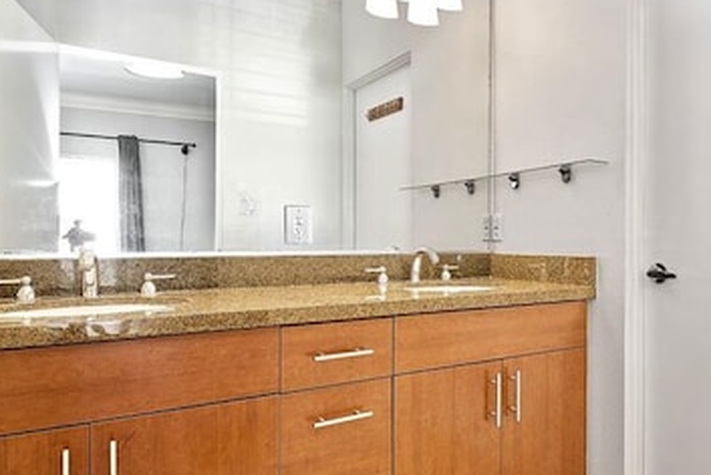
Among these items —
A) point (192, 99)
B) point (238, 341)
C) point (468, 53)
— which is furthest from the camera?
point (468, 53)

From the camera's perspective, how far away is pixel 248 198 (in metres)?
2.02

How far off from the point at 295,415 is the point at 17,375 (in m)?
0.58

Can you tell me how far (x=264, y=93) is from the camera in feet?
6.79

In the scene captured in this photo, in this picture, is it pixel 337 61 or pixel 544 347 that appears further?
pixel 337 61

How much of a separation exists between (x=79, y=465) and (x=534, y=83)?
6.19 ft

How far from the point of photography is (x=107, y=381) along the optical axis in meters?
1.22

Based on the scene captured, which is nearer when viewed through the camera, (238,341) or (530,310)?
(238,341)

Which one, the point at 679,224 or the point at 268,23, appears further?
the point at 268,23

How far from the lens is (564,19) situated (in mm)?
1976

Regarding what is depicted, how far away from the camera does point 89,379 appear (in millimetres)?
1205

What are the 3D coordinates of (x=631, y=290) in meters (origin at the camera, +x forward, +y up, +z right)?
(1.73, -0.17, 0.91)

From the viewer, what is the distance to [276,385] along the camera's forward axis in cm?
137

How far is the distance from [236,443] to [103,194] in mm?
905

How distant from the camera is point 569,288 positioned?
184 cm

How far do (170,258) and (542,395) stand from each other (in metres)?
1.29

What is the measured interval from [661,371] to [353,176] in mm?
1314

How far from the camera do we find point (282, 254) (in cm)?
204

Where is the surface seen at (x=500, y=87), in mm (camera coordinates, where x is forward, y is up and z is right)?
(2315, 636, 625)

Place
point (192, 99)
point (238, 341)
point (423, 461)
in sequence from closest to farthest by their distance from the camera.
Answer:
point (238, 341)
point (423, 461)
point (192, 99)

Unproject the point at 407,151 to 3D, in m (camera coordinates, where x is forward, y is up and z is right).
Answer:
(2.34, 0.36, 0.23)

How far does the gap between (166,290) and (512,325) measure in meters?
1.09

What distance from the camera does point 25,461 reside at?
1165 mm
